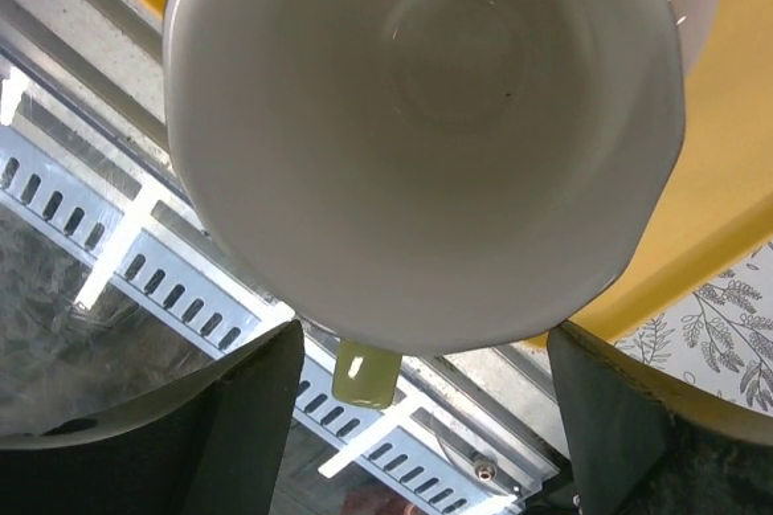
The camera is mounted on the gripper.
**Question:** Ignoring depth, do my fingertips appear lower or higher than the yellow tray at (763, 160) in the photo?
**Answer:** lower

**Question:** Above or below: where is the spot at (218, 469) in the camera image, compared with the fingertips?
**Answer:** below

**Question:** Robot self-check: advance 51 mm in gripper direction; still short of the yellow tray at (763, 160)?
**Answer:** yes

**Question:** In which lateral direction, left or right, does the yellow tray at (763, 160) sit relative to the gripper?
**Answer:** right

